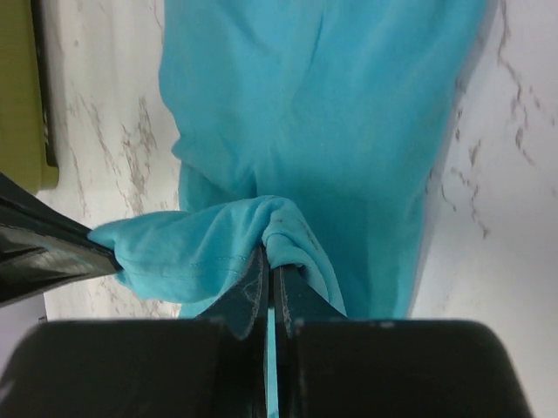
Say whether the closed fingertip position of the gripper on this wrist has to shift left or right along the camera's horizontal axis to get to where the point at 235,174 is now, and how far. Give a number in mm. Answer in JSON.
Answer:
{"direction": "left", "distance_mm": 24}

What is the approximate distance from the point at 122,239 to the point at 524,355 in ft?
0.620

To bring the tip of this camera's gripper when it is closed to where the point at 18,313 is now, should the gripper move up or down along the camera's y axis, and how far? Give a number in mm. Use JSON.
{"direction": "down", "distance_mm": 202}

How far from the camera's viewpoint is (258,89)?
7.75 inches

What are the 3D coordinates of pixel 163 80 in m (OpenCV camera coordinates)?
(-0.083, -0.095, 0.248)

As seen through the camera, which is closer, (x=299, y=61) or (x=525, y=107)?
(x=525, y=107)

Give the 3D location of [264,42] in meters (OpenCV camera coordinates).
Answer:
(-0.007, -0.094, 0.191)

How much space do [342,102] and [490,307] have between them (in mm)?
114

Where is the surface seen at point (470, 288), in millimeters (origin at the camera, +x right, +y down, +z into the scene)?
(86, 35, 150)

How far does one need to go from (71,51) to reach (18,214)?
30.5 centimetres

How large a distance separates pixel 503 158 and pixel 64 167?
511mm

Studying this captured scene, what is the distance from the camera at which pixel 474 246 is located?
5.75 inches

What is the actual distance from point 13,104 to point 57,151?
7.8 cm

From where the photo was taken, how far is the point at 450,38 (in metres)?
0.134

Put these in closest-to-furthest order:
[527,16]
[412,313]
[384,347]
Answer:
[384,347] < [527,16] < [412,313]

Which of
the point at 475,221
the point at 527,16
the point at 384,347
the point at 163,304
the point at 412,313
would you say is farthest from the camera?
the point at 163,304

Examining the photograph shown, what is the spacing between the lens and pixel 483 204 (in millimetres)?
141

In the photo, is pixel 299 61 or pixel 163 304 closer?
pixel 299 61

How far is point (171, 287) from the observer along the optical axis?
0.528 ft

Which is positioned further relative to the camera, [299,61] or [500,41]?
[299,61]

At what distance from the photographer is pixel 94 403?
0.096 feet

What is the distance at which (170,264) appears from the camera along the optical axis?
0.159 meters

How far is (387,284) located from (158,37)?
252 millimetres

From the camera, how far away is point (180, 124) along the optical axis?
0.801ft

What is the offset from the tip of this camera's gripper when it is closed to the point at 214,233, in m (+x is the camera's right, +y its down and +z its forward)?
(-0.027, -0.010, 0.007)

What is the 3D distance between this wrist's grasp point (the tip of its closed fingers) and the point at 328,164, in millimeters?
58

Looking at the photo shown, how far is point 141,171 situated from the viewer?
0.326 meters
